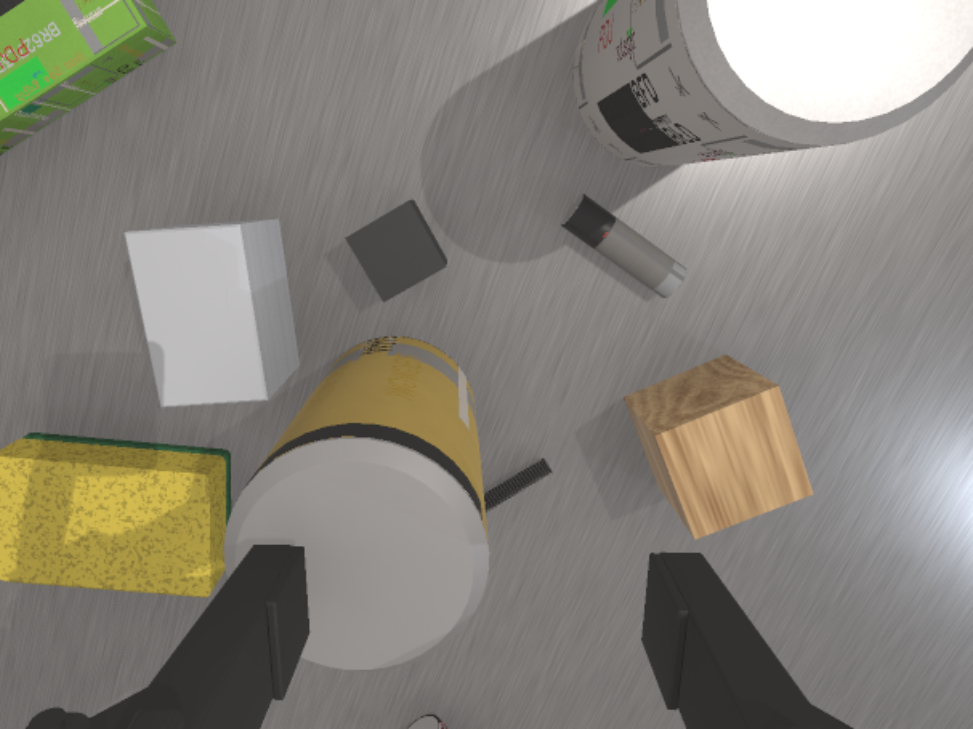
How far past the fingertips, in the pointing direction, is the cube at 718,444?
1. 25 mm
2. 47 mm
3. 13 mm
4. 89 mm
4
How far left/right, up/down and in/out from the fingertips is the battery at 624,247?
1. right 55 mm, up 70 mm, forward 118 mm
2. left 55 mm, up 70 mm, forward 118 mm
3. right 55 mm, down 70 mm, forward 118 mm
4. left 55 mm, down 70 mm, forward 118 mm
1
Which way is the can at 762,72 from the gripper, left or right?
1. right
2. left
1
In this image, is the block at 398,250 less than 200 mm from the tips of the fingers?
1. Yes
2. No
1
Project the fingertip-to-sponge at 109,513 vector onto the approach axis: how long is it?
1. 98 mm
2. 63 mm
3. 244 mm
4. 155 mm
1
